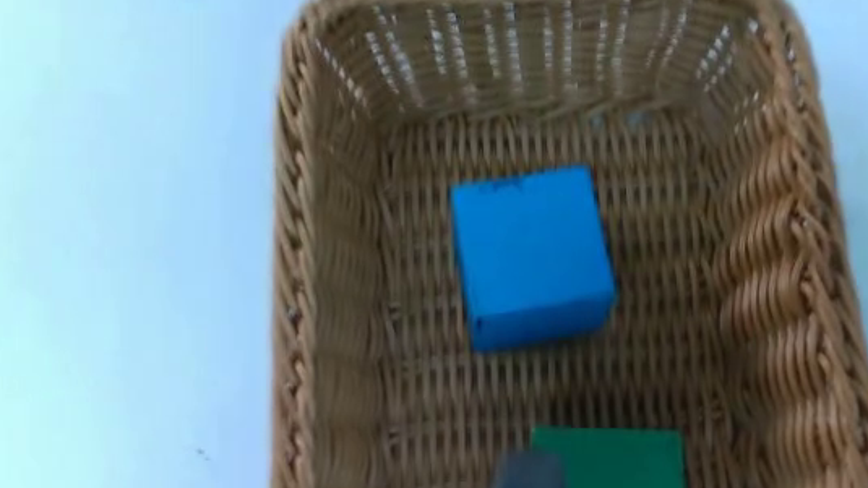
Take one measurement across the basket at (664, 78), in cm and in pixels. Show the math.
True size ≈ 19.4 cm
Edge pixels: (276, 287), (852, 287)
Size in pixels = 852 - 276 = 576 px
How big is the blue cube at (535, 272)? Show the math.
True size ≈ 6.2 cm
Edge pixels: (519, 177), (547, 338)
Size in pixels = sqrt((547 - 519)^2 + (338 - 177)^2) = 163 px
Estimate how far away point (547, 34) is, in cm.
38.4
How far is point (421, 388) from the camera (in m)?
0.378
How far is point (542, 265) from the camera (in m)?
0.338
